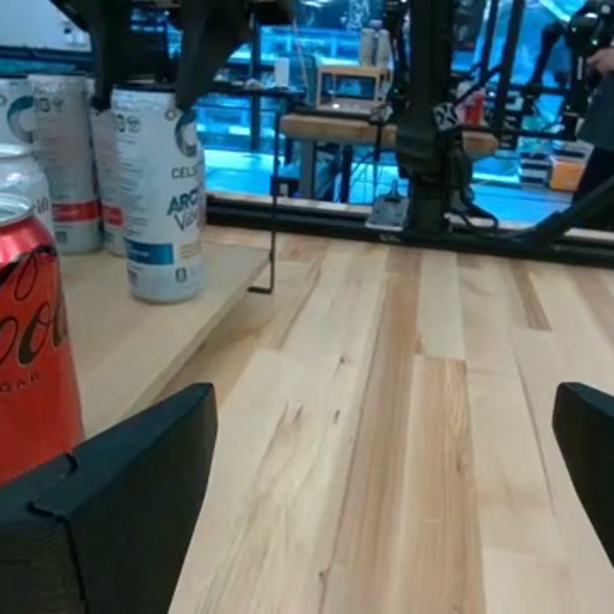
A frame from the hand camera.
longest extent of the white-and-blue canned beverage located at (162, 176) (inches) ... 6.2
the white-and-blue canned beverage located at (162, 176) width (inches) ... 2.3
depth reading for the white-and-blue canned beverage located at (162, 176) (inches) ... 15.5
